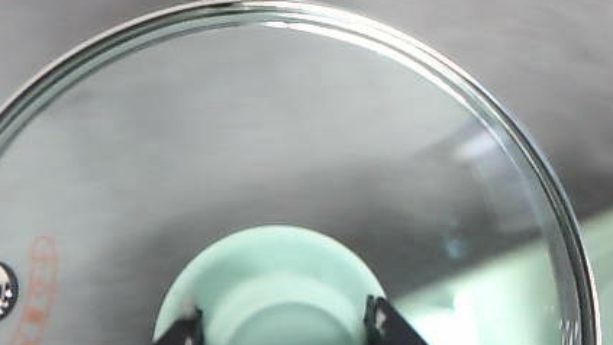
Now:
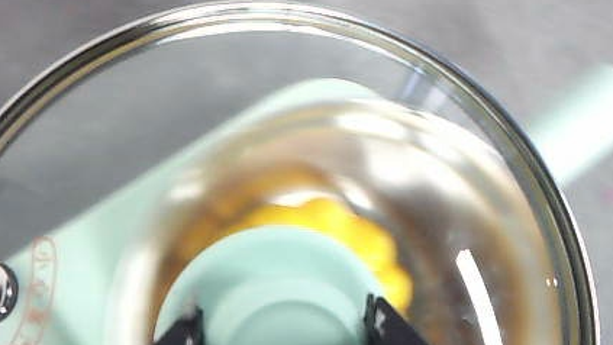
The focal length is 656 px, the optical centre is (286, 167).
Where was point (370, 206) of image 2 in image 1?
out of view
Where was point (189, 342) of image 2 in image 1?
on the gripper
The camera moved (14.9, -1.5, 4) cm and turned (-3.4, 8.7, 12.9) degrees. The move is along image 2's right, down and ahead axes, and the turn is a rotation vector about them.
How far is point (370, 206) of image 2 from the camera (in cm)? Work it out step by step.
In image 1: out of view, so can't triangulate
Depth ≈ 18.1 cm
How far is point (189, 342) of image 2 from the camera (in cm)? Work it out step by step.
In image 1: it moves with the camera, so can't triangulate
Depth ≈ 10.4 cm
